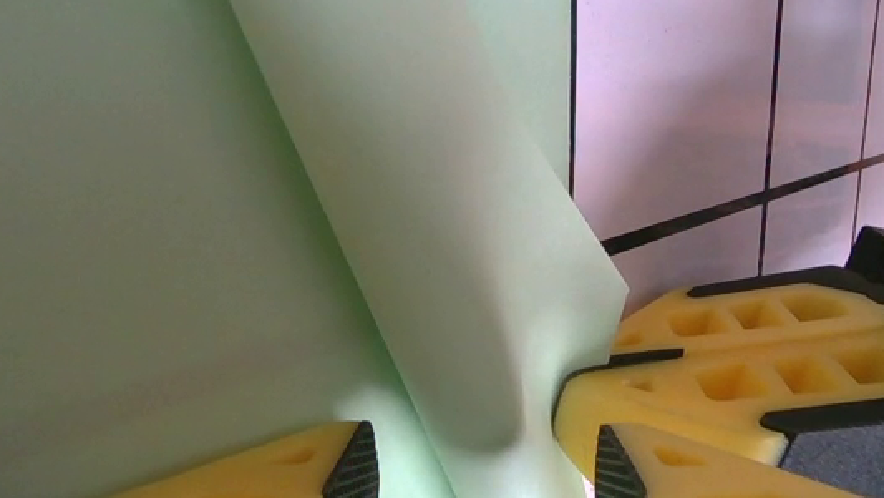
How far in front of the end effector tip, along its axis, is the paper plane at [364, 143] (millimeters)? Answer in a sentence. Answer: For the fingertips to be even with the paper plane at [364, 143], the arm must advance 15 mm.
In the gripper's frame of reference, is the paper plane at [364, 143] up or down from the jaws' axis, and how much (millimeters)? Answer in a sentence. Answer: For the arm to point straight at the paper plane at [364, 143], its up/down shift in the gripper's frame is 41 mm up.
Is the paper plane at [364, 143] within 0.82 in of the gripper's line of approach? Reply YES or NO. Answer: NO
